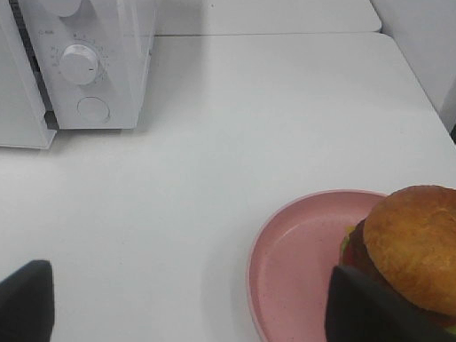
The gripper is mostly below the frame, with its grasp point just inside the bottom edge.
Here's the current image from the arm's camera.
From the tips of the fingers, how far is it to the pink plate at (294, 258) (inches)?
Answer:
approx. 11.0 in
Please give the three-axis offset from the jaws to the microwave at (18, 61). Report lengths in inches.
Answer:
6.7 in left, 1.1 in up, 14.2 in forward
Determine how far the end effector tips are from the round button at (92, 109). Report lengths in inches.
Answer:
approx. 16.4 in
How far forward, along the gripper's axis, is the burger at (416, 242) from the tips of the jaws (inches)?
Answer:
approx. 6.1 in
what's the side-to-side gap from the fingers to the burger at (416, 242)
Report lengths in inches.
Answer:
5.5 in right
